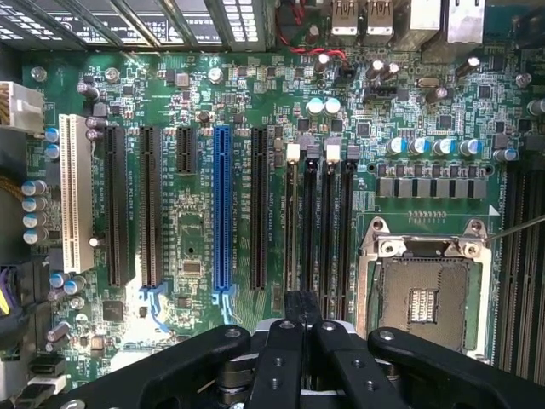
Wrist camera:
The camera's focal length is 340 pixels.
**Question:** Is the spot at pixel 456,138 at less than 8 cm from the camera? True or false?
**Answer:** false

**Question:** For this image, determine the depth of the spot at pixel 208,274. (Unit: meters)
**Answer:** 0.194 m

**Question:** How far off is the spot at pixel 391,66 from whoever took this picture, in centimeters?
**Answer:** 17.2 cm

